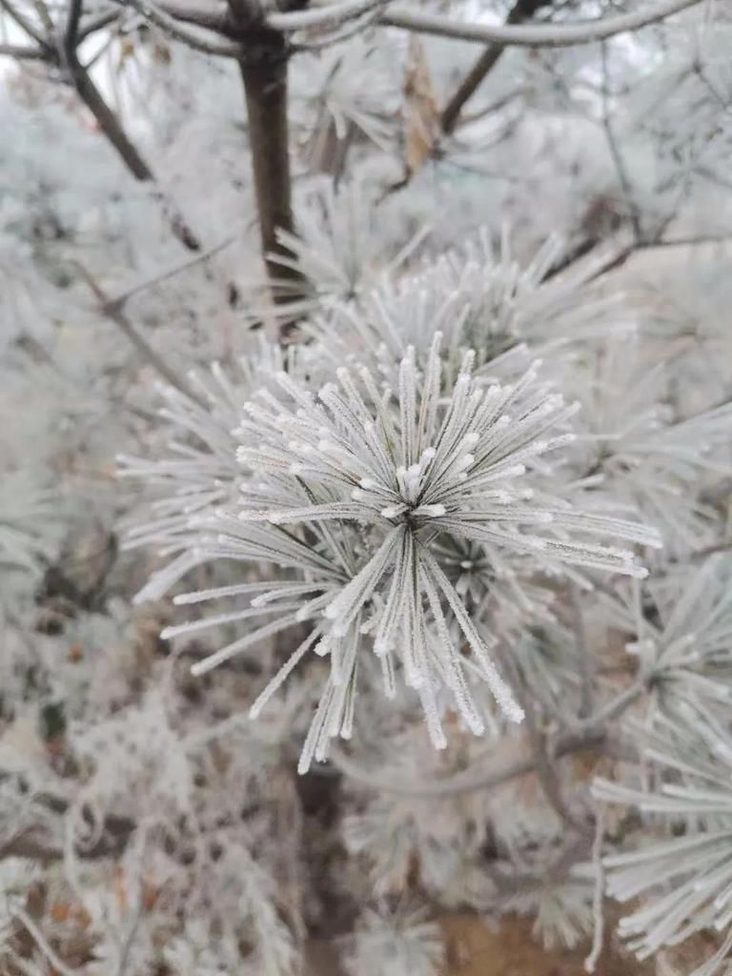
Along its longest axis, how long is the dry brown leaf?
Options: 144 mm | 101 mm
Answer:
101 mm
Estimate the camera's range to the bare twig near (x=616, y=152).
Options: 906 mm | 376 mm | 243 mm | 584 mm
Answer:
906 mm
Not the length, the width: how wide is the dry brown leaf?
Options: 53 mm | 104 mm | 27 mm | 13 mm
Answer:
27 mm
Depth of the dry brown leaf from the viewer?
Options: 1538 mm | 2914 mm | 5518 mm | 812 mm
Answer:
812 mm
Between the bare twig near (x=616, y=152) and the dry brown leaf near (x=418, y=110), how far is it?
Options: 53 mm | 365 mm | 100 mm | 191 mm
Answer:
191 mm
